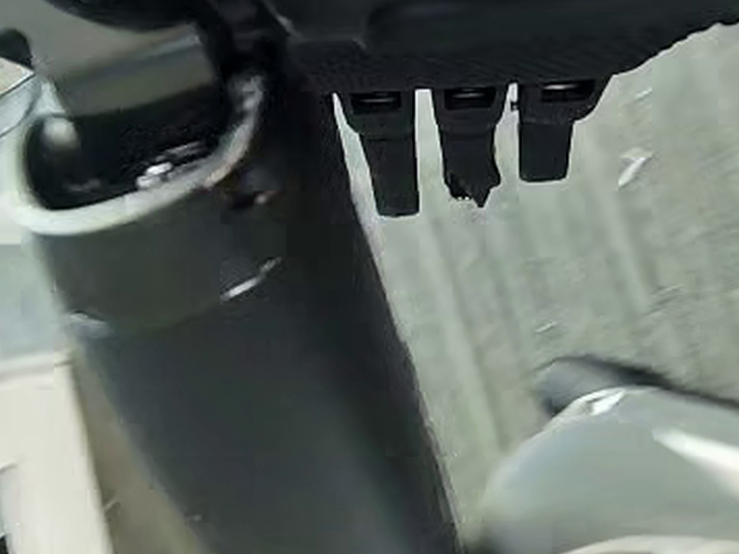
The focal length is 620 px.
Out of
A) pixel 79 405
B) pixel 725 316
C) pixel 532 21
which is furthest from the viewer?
pixel 79 405

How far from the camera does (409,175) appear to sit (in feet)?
0.494

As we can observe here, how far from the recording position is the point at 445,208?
637 mm

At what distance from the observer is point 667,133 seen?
0.568 meters

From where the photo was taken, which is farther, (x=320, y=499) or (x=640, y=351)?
(x=640, y=351)

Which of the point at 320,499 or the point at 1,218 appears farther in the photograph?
the point at 1,218

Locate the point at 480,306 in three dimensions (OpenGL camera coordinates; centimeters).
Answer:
(10.9, -2.9, -62.2)

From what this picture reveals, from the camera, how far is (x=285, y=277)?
0.069 m

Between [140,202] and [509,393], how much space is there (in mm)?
586

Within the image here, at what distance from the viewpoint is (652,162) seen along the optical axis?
1.883 ft

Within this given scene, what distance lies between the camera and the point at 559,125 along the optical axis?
12.8cm

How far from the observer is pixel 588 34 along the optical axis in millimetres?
59

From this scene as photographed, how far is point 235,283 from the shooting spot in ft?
0.217

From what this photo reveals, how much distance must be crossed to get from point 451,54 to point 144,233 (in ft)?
0.116

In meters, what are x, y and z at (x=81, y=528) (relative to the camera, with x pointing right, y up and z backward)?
(-0.317, -0.276, -0.717)

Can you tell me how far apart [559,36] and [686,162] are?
1.893ft

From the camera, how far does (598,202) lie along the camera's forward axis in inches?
23.32

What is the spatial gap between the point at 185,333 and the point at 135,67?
0.090 ft

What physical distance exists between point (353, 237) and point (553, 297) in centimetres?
56.0

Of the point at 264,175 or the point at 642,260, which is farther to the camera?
the point at 642,260

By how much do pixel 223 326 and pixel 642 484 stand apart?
0.639 feet

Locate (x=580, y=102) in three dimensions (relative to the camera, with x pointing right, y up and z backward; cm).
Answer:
(4.0, 3.3, -11.7)

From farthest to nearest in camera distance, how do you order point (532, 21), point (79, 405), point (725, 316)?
point (79, 405) > point (725, 316) > point (532, 21)
